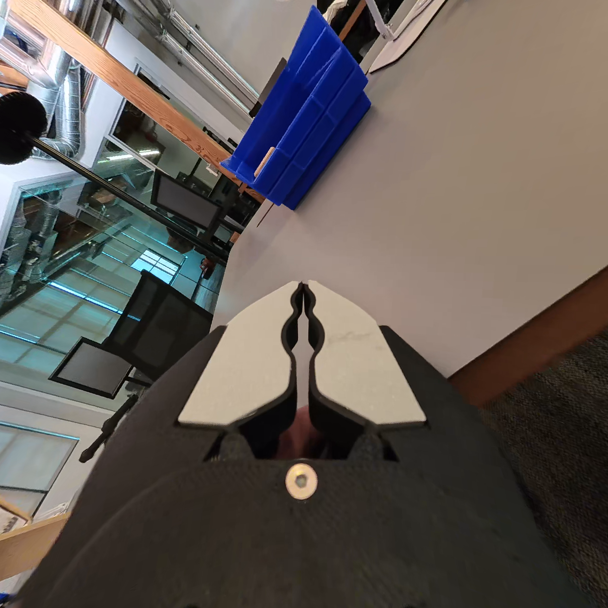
Q: In this picture, how far from the camera is point (137, 117) (mm)? Digits only.
A: 3463
Q: Checking: how far is point (360, 430) from my camera right now (mm)? Digits only.
A: 64
Q: Looking at this photo, what's the depth of point (55, 110) (mm)? Digits only.
A: 2711
Q: From where the camera stands, is point (493, 91) or point (515, 177) closer?
A: point (515, 177)
